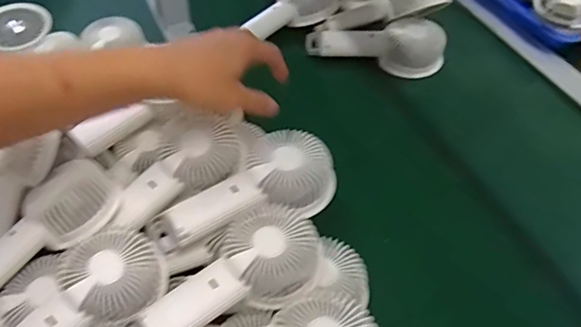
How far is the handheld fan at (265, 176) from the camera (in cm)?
42.8
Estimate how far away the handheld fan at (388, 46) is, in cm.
63.3
